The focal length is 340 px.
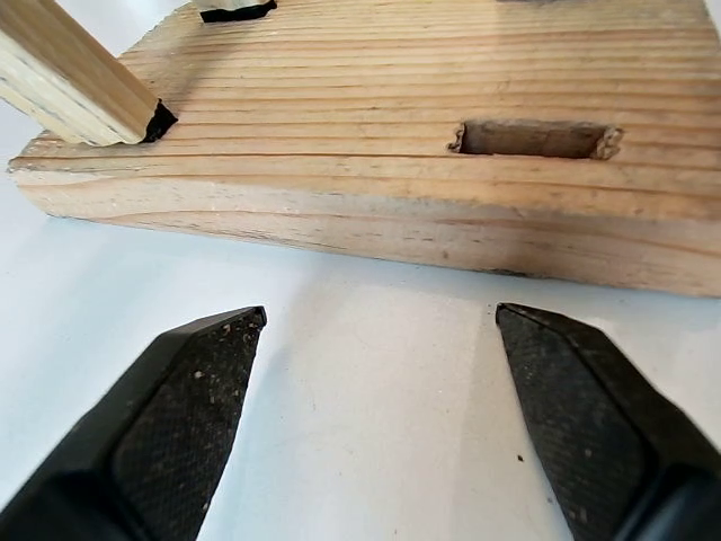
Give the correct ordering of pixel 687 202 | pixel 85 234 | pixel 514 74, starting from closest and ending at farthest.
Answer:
pixel 687 202
pixel 514 74
pixel 85 234

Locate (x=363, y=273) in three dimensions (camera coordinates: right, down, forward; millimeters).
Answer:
(-2, -7, 117)

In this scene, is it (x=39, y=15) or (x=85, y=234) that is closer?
(x=39, y=15)

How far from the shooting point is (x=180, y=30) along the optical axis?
186 mm

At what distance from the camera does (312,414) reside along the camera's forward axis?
0.096 metres

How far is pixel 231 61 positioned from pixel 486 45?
109 millimetres

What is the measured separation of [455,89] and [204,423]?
4.65 inches

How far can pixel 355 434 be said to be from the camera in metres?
0.091

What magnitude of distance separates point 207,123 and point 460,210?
0.103m

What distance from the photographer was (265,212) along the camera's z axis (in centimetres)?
11.4

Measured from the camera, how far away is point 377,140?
105 mm

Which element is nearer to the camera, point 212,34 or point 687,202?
point 687,202

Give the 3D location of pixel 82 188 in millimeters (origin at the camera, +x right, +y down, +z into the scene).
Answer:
(-113, -41, 135)

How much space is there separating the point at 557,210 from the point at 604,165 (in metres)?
0.018

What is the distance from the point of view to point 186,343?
66 millimetres

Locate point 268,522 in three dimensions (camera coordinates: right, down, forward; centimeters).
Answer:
(-2.5, 5.6, 8.3)

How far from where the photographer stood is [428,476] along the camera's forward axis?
83mm

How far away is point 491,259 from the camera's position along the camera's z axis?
10.3 cm

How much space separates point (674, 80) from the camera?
0.315 ft

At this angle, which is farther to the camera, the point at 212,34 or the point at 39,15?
the point at 212,34

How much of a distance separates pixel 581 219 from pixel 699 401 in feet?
0.172

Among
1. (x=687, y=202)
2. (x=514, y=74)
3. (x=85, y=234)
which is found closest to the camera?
(x=687, y=202)

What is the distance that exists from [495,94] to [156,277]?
0.135 meters
